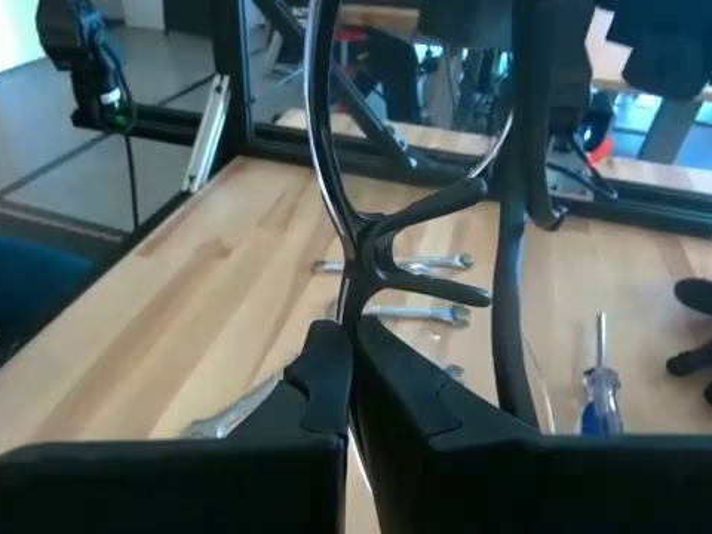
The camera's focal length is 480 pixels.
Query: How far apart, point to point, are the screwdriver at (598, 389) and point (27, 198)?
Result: About 235.0 cm
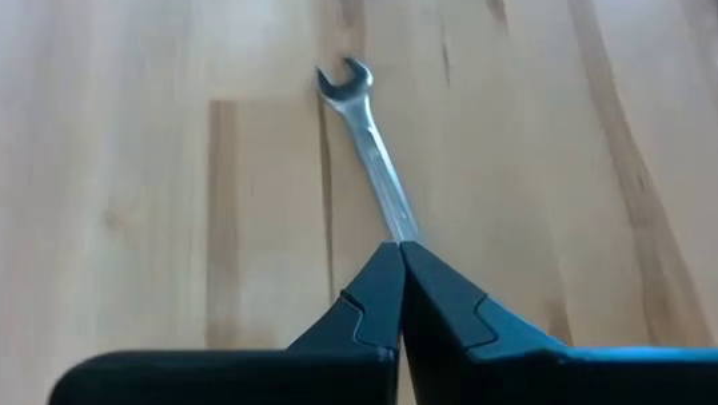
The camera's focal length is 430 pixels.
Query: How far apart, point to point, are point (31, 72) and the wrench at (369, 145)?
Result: About 13.7 cm
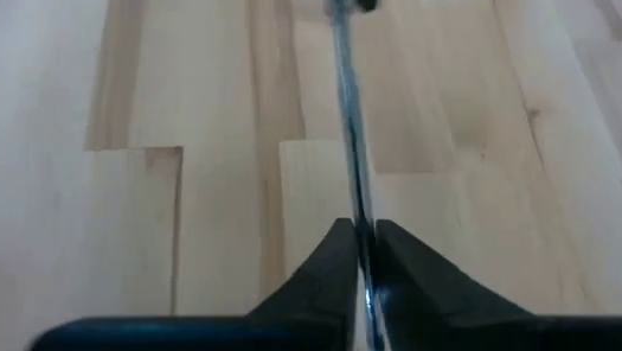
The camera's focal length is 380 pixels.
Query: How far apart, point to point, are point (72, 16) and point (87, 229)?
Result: About 11.7 cm
